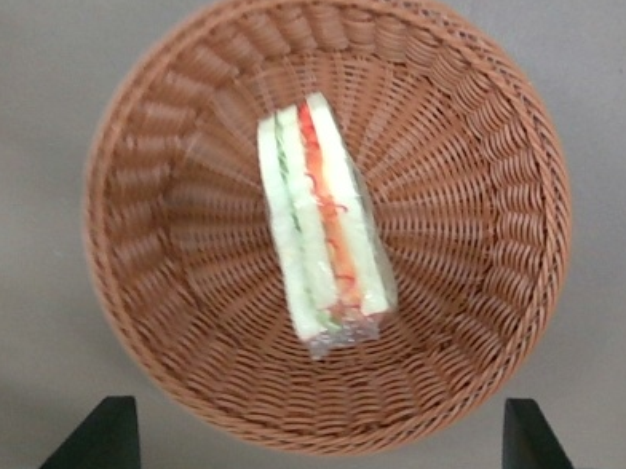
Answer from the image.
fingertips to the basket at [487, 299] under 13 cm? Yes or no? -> no
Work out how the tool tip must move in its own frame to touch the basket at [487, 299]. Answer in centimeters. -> Go 9.0 cm to the right, 4.8 cm down and 24.2 cm forward.
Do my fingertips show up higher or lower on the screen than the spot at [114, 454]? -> The fingertips are higher in the image.
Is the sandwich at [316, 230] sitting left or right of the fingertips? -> Should be left.
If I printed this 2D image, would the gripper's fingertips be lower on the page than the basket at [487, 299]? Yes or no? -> Yes.
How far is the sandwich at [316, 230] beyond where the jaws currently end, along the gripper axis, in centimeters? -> I'd say 16.4 cm.
